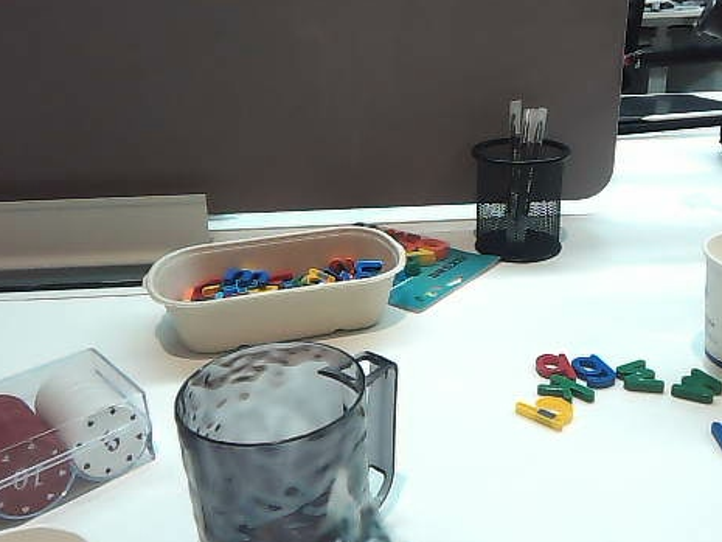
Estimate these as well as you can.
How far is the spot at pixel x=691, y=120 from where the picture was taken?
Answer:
1095 mm.
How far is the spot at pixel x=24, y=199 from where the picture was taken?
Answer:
745 mm.
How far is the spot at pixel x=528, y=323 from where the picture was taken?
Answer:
533 mm.
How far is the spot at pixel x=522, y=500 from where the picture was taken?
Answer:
361 mm.
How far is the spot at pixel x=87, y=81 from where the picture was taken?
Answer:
694 mm.
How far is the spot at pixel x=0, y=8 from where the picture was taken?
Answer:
668 mm.
